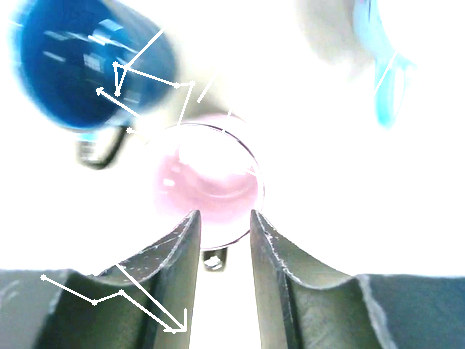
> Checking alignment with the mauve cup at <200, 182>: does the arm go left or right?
left
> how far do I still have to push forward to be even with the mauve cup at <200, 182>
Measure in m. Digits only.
0.085
